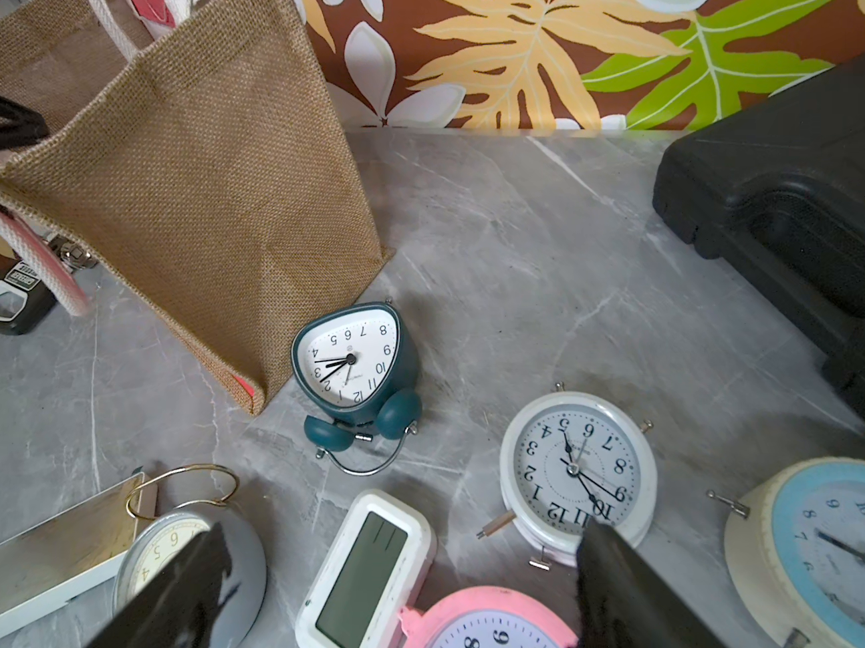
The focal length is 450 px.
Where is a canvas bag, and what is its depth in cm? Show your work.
Location: (199, 174)
Endpoints: (90, 251), (292, 1)
Size in the image = sqrt((292 - 90)**2 + (251 - 1)**2) = 321 px
True size ~ 17.6 cm
Distance = focal length * true size / size in the image = 450 * 17.6 / 321 = 24.7 cm
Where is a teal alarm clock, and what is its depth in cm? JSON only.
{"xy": [355, 363], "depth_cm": 32.6}
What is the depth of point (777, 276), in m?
0.280
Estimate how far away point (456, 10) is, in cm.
44.1
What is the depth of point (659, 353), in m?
0.316
